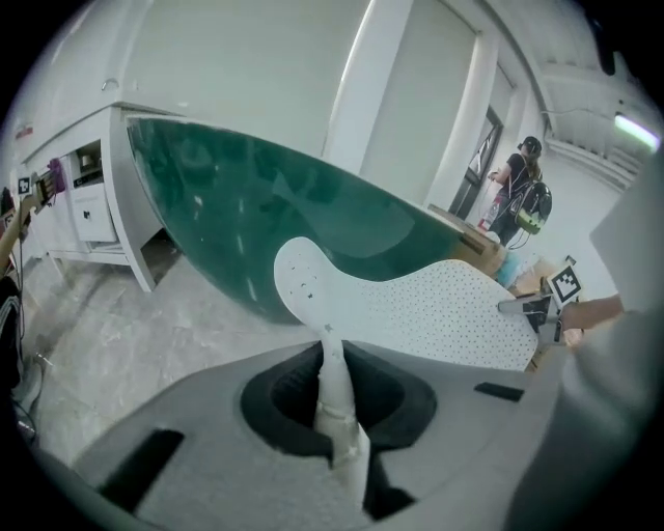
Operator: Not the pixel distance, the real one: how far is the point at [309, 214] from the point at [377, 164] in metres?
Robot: 1.070 metres
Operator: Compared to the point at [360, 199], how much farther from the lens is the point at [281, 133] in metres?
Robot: 0.470 metres
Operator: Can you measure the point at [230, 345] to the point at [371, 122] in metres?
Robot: 1.284 metres
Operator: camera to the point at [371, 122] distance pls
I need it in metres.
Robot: 0.706 metres
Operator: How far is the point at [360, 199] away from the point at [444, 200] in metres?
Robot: 1.326 metres
